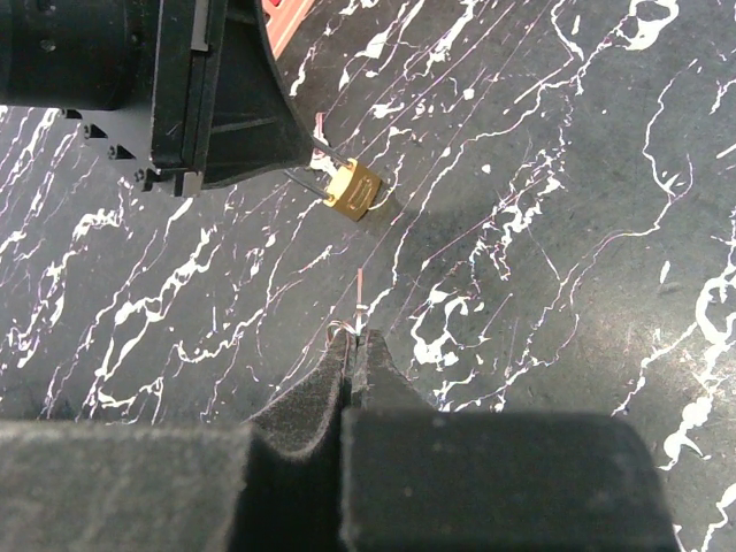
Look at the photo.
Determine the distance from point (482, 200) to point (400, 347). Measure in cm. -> around 9.0 centimetres
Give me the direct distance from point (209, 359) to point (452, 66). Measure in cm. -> around 24.1 centimetres
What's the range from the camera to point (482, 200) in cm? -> around 26.5 centimetres
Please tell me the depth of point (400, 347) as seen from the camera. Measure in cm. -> around 27.1 centimetres
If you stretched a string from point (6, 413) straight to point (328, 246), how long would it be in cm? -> around 34.6 centimetres
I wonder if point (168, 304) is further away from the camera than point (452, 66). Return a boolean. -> true
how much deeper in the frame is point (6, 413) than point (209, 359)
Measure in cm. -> around 10.3 centimetres
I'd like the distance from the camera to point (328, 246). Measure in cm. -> around 30.8 centimetres
